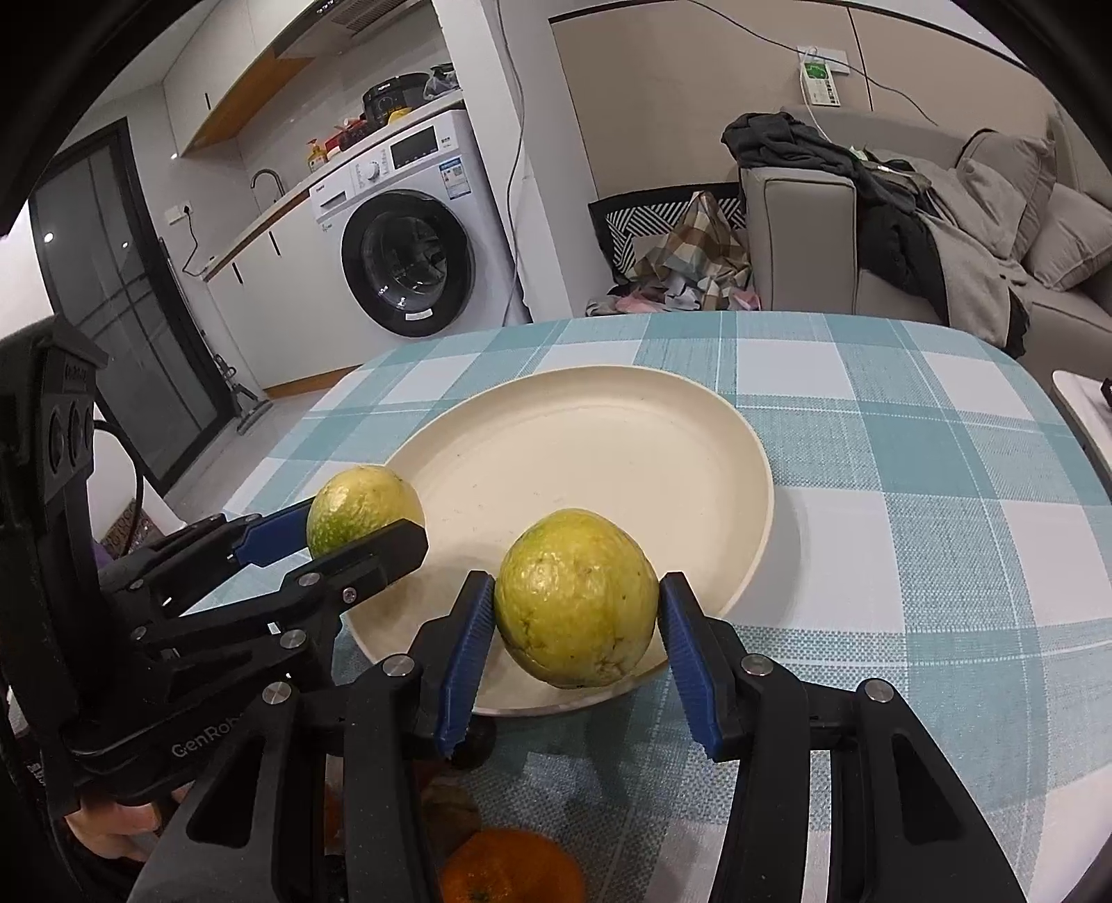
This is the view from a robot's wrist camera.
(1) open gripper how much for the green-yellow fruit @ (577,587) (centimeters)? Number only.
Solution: 4.4
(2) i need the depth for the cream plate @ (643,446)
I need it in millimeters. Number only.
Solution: 215
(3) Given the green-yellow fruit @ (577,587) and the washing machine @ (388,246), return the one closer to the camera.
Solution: green-yellow fruit
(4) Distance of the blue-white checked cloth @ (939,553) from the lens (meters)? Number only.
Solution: 0.131
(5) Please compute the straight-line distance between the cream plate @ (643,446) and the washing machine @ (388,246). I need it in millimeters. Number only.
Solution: 1346
